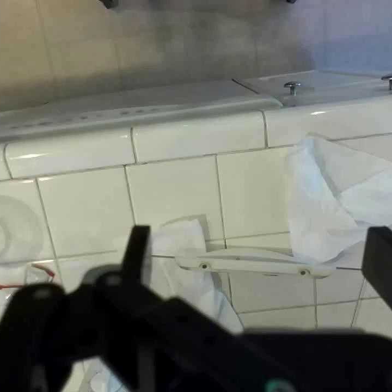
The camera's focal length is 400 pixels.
- Please compute the straight-line distance between the slim white handle at <254, 266> and the point at <217, 282>. I need it in inches.
- 2.6 inches
- The slim white handle at <254, 266>: how much farther than the point at <47, 297> in inches?
- 15.1 inches
- Find the real distance, not the image one, between the point at <37, 66> and the worktop at <172, 191>. I need it in inches.
- 43.2 inches
- Is the distance from the camera to the point at <37, 66> smaller than the distance from the camera to the worktop at <172, 191>?
- no
